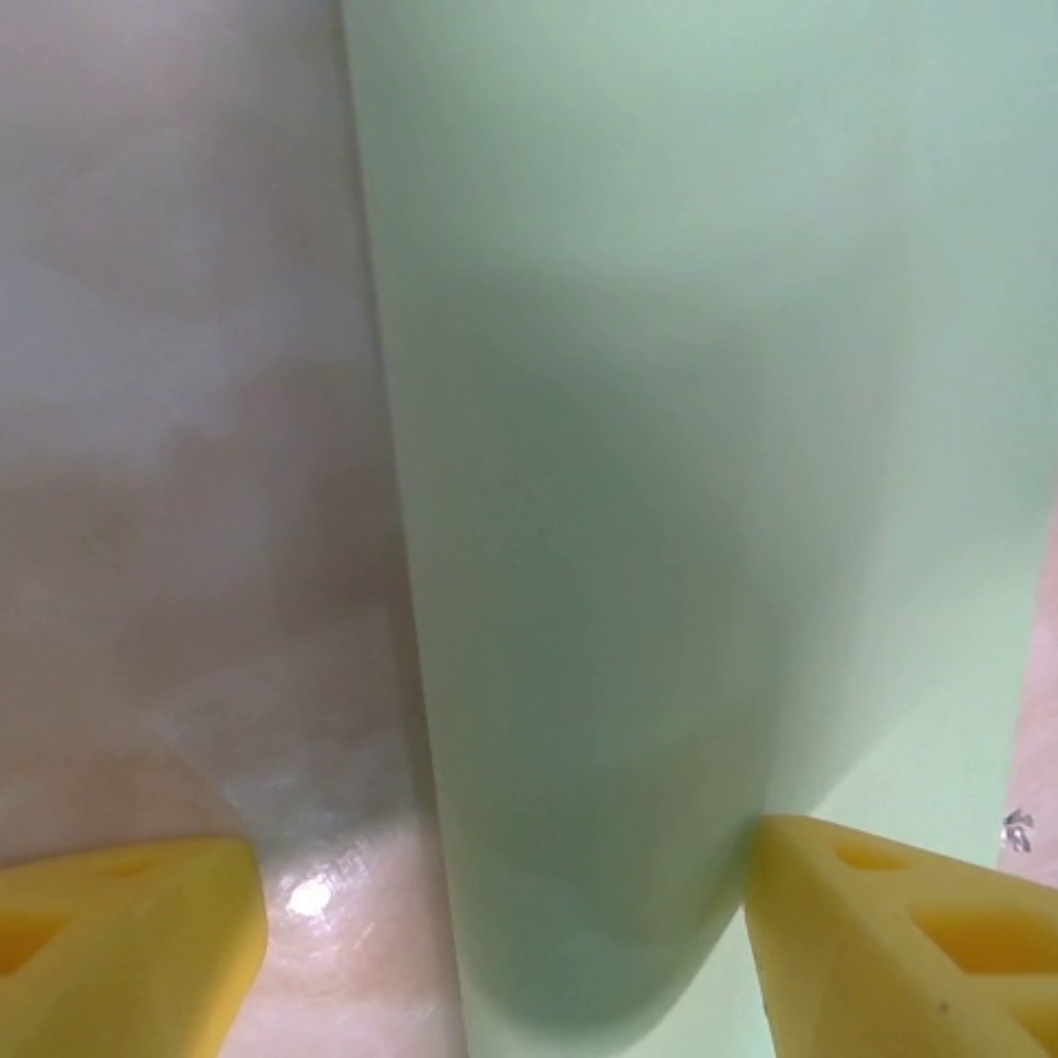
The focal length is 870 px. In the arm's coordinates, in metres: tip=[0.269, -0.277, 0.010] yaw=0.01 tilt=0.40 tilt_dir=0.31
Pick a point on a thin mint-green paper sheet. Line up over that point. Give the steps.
Thin mint-green paper sheet: pixel (732, 270)
Going straight down, the gripper lands at: (493, 853)
Gap right in the picture ≈ 0.023 m
Gap up in the picture ≈ 0.060 m
Picture right, in the arm's axes = (cos(yaw), sin(yaw)) = (cos(0.01), sin(0.01)) = (1.000, 0.010)
Picture up, in the arm's axes = (-sin(yaw), cos(yaw)) = (-0.010, 1.000)
Move = gap right × picture right + gap up × picture up = 0.023 × (1.000, 0.010) + 0.060 × (-0.010, 1.000) = (0.022, 0.060) m
Target = tip + move = (0.269, -0.277) + (0.022, 0.060) = (0.291, -0.217) m
Distance to move = √(0.022² + 0.060²) = 0.064 m
Lined up before the move (within 0.02 m)? 0.064 ≥ 0.02, so no
